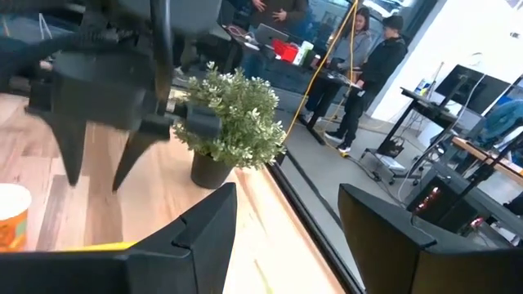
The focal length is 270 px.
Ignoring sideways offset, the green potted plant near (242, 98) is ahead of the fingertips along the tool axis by 31.5 cm.
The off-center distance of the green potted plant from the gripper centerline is 4.9 cm to the left.
